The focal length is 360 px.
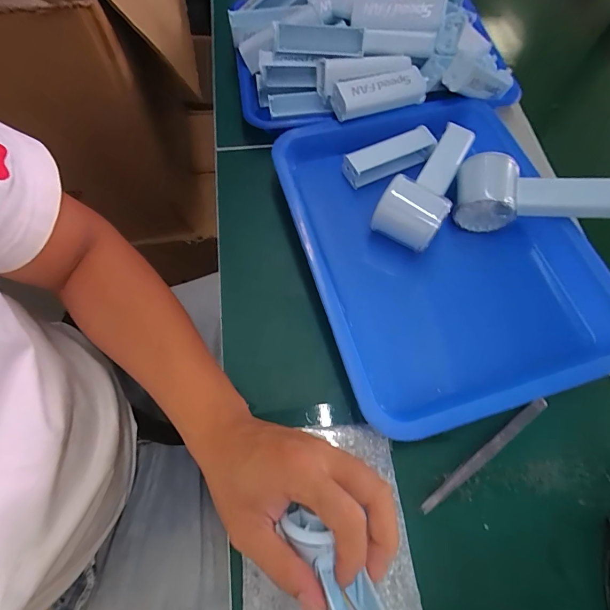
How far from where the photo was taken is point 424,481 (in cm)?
29.0

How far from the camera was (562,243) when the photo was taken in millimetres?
345

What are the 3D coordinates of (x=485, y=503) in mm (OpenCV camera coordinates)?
(143, 157, 285)

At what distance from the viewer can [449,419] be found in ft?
0.910

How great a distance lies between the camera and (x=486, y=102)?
0.419 meters

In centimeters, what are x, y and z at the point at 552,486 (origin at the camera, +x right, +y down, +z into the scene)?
(20.0, 14.7, 29.2)

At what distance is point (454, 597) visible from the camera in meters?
0.257

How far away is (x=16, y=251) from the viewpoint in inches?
10.24

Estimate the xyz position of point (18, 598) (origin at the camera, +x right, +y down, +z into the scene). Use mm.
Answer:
(-189, 194, 238)

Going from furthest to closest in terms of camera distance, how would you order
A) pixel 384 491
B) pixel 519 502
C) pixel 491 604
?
pixel 519 502 → pixel 491 604 → pixel 384 491

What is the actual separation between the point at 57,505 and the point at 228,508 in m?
0.148

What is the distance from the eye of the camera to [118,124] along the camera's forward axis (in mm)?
481

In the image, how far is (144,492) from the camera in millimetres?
405

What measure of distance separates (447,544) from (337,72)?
1.433 feet

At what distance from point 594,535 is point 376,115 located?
428 mm

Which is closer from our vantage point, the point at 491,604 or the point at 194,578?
the point at 491,604

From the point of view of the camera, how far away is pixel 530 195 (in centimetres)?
34.5

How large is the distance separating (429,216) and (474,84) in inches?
7.52

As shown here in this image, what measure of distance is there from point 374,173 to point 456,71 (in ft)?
0.475

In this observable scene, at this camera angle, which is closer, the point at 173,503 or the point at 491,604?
the point at 491,604

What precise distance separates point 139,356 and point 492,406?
0.922 feet

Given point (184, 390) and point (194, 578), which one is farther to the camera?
point (194, 578)

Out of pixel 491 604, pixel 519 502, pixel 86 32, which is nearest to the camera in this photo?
pixel 491 604
